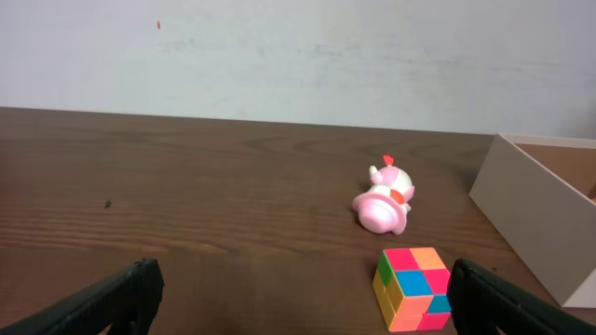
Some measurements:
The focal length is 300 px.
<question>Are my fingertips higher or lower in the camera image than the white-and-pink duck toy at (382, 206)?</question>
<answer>In the camera image, the fingertips appear lower than the white-and-pink duck toy at (382, 206).</answer>
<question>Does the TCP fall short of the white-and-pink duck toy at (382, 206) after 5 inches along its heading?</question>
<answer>Yep.</answer>
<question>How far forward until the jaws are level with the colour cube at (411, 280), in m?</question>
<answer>Close to 0.109 metres.</answer>
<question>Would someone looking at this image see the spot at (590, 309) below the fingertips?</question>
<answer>Yep.</answer>
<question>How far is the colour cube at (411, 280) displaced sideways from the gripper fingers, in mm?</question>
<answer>Maybe 91 millimetres right.</answer>
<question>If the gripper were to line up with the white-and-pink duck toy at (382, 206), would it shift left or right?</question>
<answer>For the white-and-pink duck toy at (382, 206), it's right.</answer>
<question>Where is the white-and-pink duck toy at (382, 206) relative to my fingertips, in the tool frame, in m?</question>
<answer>It's 0.092 metres right, 0.115 metres down and 0.216 metres forward in the gripper's frame.</answer>
